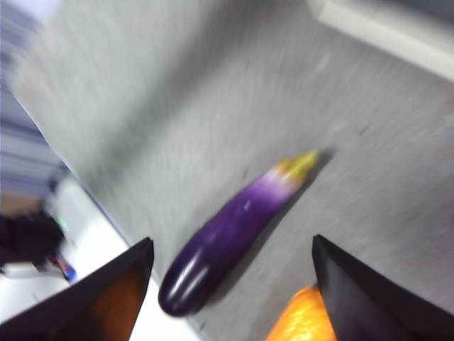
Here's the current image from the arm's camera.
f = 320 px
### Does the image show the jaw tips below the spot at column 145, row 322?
No.

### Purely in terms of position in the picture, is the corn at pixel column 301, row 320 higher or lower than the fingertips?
In the picture, the corn at pixel column 301, row 320 appears lower than the fingertips.

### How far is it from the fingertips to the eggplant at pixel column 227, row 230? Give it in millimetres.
roughly 172 mm

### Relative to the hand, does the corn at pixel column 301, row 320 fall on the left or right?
I'd say right.

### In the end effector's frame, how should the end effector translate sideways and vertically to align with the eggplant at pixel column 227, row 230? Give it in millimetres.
Shift 5 mm to the left and 86 mm down.

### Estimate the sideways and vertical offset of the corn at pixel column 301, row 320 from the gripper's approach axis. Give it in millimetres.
To center the corn at pixel column 301, row 320 on the tool axis, the gripper moves 50 mm to the right and 115 mm down.

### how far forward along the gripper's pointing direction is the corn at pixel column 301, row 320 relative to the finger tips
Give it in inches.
That'd be 2.9 in.

